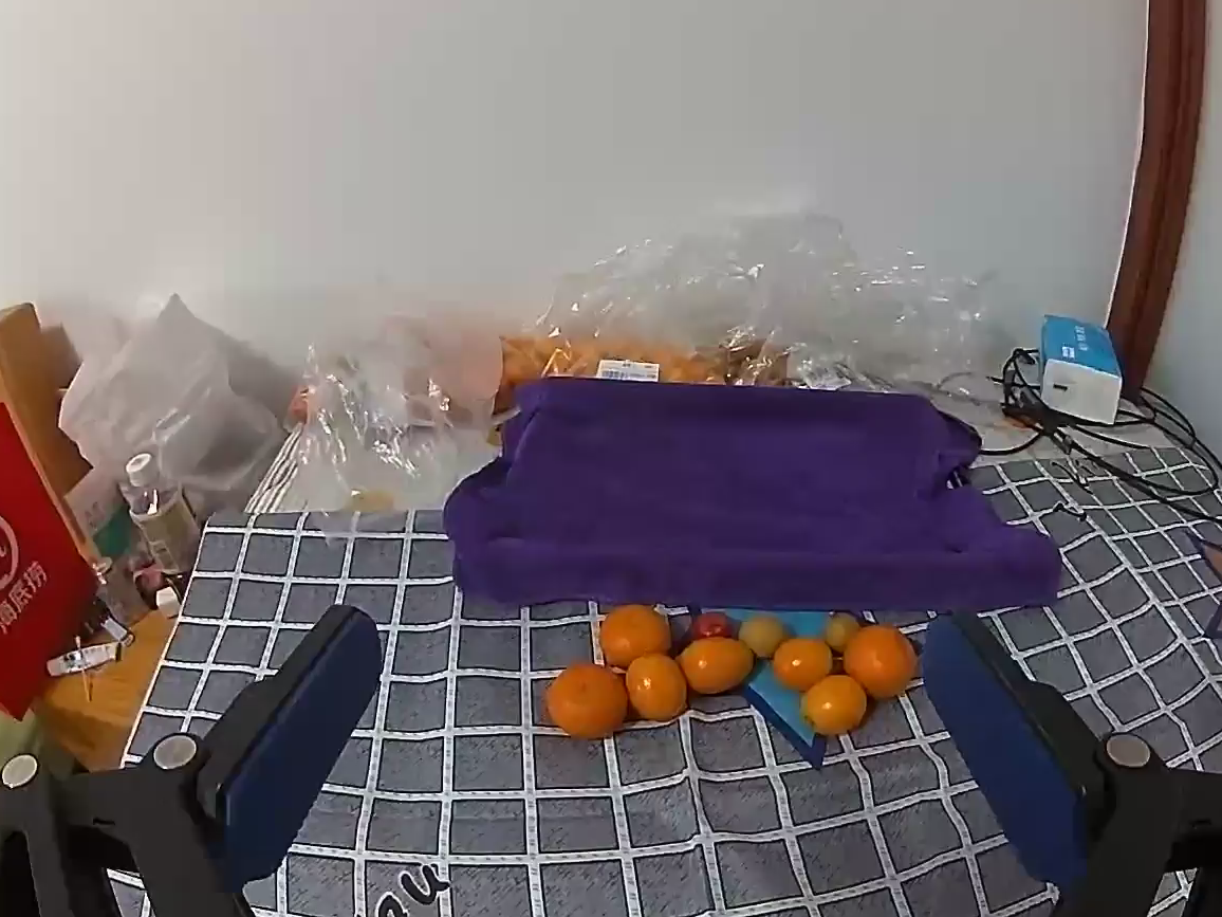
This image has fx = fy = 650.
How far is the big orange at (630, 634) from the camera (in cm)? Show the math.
Physical size ≈ 3.8 cm
Edge pixels: (601, 644), (667, 622)
Size in the image = √((667 - 601)² + (644 - 622)²) = 70 px
Depth = focal length · physical size / size in the image = 650 · 3.8 / 70 = 35.3 cm
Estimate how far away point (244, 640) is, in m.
0.342
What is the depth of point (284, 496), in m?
0.469
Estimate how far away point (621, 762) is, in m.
0.297
